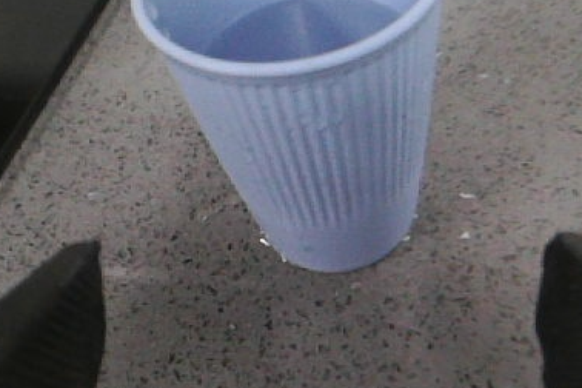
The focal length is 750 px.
the light blue ribbed cup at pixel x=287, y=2 distance along gripper axis: 5 in
L/R of the light blue ribbed cup w.r.t. gripper: left
Wrist image vertical direction from the gripper's centerline for the light blue ribbed cup: up
